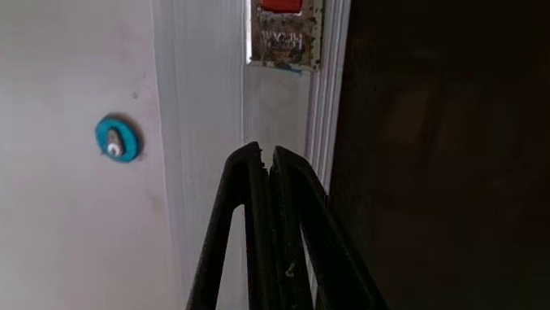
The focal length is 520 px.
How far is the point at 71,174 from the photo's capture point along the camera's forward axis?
0.554 metres

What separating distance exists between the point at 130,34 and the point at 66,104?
11.8cm

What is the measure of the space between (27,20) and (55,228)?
25.3 cm

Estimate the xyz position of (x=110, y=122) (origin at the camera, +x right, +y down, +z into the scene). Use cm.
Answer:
(-15.6, -3.1, 49.0)

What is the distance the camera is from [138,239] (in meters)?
0.568

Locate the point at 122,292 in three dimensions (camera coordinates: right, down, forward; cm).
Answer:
(-18.7, 16.8, 62.6)

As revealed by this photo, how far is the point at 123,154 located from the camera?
50.0 centimetres

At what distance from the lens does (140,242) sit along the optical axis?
0.568 metres

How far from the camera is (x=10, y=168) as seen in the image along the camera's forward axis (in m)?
0.585

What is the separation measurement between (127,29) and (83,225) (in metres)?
0.257

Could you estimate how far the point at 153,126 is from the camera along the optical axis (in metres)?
0.483

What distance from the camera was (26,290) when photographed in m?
0.698

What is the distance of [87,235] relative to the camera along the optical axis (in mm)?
595

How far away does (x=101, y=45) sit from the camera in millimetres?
460

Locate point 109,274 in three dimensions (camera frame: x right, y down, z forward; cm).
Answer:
(-20.0, 14.4, 61.7)
